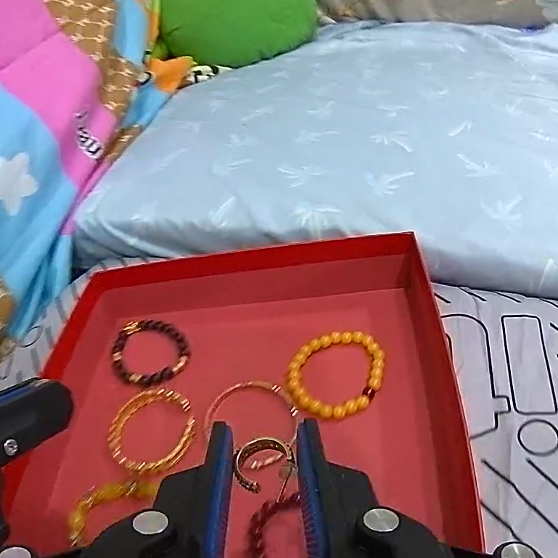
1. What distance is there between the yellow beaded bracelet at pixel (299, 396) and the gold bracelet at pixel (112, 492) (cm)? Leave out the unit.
12.5
